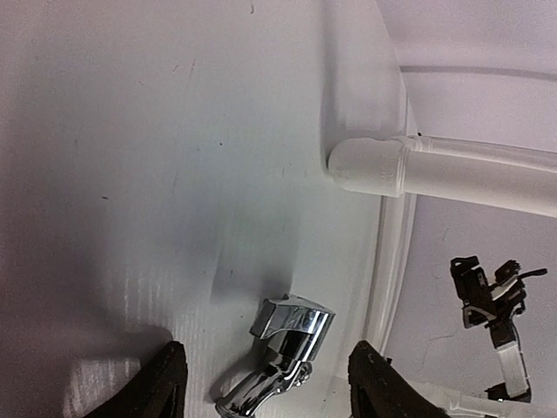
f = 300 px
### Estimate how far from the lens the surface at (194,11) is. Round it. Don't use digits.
eight centimetres

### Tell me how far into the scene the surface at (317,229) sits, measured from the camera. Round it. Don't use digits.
nineteen centimetres

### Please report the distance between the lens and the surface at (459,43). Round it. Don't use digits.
thirty-six centimetres

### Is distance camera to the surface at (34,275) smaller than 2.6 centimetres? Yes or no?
no

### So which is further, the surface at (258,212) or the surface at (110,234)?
the surface at (258,212)

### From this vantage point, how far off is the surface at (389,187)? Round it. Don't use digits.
sixteen centimetres

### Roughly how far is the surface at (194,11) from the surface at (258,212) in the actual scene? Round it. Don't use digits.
nine centimetres

